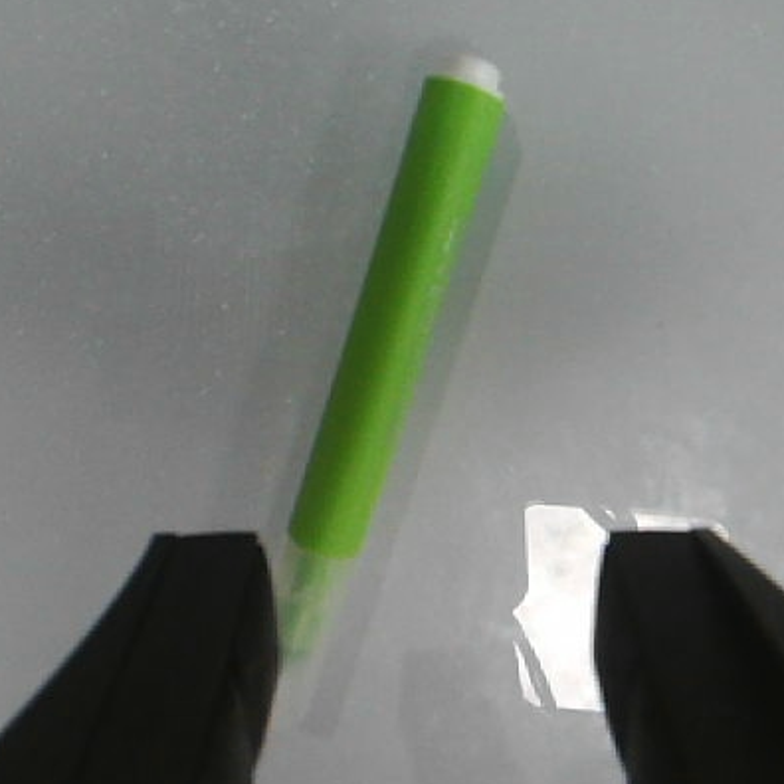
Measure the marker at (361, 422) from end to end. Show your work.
Actual size ≈ 12.7 cm
Edges: (290, 650), (477, 58)
Apparent size = √((477 − 290)² + (650 − 58)²) = 621 px
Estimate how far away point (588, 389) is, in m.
0.197
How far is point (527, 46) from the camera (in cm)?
19.2
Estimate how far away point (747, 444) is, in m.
0.197
